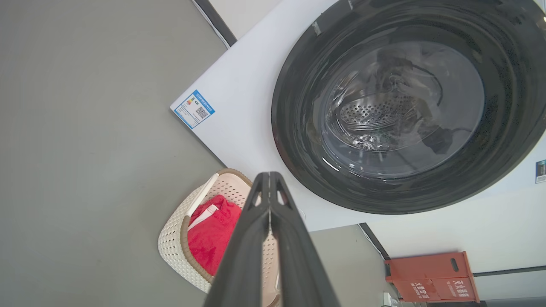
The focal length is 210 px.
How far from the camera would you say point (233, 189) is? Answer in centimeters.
Maybe 56.6 cm.
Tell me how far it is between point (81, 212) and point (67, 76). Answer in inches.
Close to 12.5 in.
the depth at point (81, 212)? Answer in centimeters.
38.9 cm, roughly.
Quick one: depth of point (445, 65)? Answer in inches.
Its depth is about 15.2 in.
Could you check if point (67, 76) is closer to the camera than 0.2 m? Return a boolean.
false
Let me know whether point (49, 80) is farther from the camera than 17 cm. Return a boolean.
true
